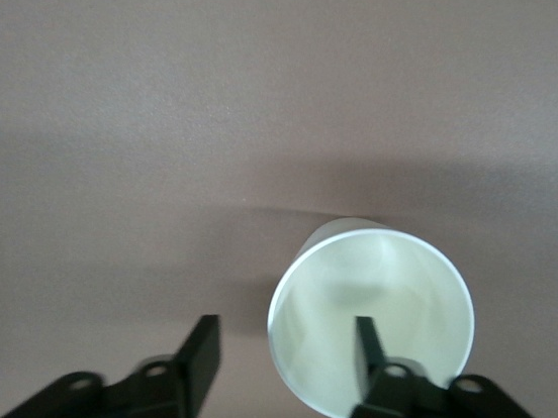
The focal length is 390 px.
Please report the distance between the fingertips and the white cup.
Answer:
I estimate 0.076 meters.
